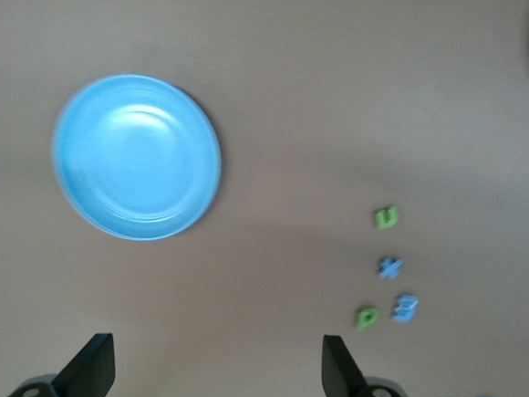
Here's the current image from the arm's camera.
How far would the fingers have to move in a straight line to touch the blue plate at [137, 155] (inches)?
13.3 in
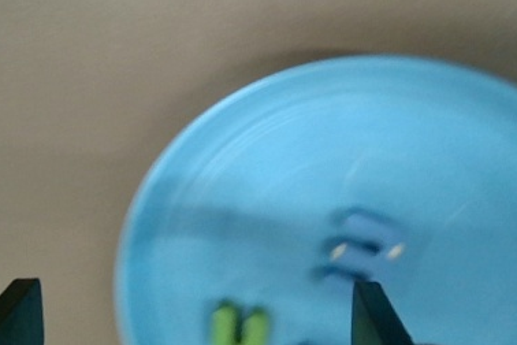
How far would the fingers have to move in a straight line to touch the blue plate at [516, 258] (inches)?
5.1 in
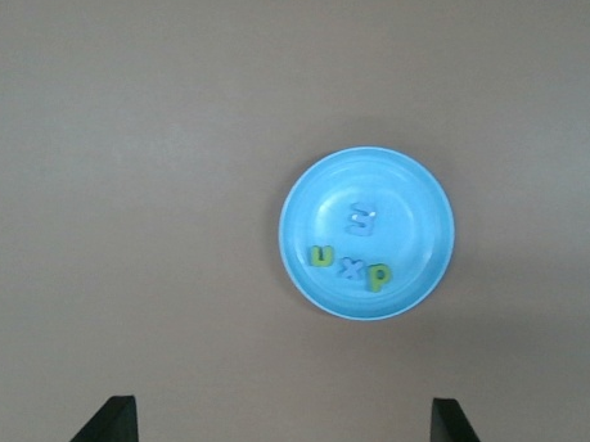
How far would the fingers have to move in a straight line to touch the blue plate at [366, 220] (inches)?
17.3 in
